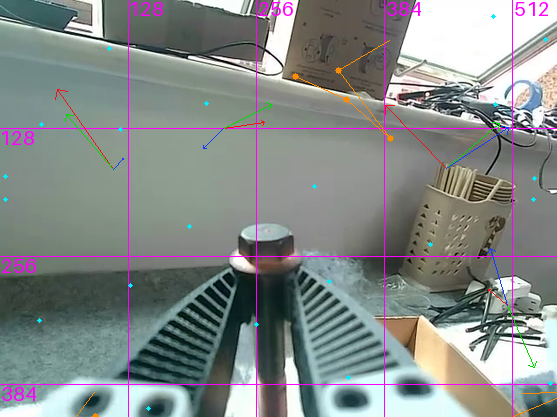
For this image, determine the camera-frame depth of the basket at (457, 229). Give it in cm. 59.6 cm.
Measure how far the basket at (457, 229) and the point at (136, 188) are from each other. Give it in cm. 46.2 cm.
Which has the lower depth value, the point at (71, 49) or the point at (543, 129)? The point at (71, 49).
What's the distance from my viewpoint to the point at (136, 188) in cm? 47.3 cm.
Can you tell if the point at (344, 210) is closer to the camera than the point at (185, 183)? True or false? False.
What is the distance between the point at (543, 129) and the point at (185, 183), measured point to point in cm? 72.5 cm.
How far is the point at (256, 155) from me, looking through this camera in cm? 52.8 cm.
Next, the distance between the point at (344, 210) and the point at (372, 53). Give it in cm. 24.2 cm.
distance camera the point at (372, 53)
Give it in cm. 58.9 cm.
